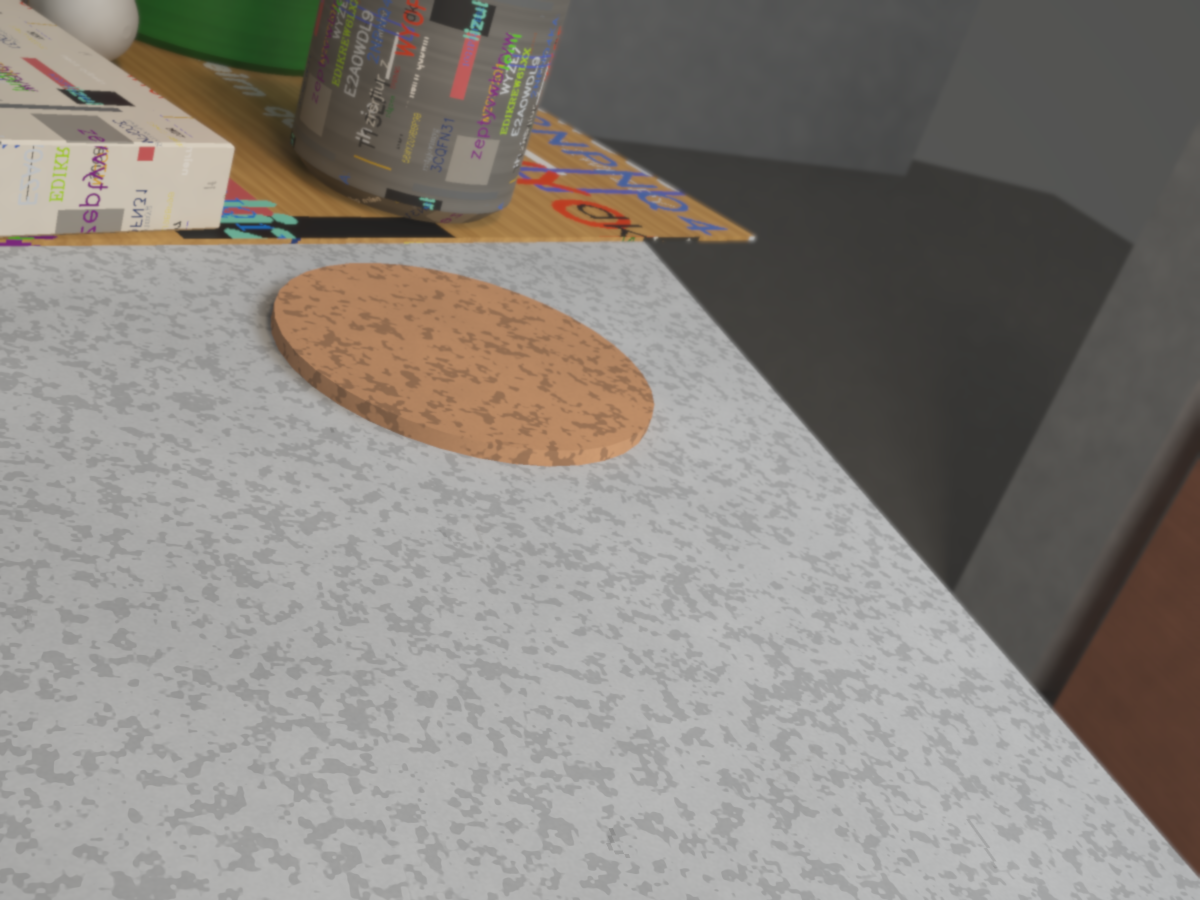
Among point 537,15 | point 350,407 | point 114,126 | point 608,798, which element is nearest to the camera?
point 608,798

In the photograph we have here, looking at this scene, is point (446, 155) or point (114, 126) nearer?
point (114, 126)

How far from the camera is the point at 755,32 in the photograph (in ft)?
15.427

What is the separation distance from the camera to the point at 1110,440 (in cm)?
206.2

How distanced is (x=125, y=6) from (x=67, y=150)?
0.141 metres

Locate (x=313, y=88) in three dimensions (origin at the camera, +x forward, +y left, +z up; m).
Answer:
(0.390, 0.083, 0.105)

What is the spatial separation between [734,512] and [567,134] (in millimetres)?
287

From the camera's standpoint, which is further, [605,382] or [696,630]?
[605,382]

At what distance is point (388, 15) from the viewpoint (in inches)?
14.48

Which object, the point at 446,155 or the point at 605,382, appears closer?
the point at 605,382

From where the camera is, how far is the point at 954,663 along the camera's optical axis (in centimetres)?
27.3

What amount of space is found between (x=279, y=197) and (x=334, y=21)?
0.170ft

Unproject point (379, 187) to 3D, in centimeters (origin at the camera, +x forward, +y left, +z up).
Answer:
(38.8, 6.4, 7.6)

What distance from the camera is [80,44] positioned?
0.367 meters

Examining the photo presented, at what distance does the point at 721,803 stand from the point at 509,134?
9.49 inches

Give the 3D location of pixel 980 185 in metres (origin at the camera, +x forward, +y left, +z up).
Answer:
(5.984, -1.694, 1.178)

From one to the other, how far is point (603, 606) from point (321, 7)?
223 mm

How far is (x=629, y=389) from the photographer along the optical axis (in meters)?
0.333

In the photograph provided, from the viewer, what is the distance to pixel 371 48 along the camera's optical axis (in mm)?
373

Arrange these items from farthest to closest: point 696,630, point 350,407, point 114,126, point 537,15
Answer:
point 537,15 > point 114,126 > point 350,407 > point 696,630

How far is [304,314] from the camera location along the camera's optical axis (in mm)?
311

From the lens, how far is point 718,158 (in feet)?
15.844

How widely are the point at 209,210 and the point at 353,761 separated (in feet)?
0.627
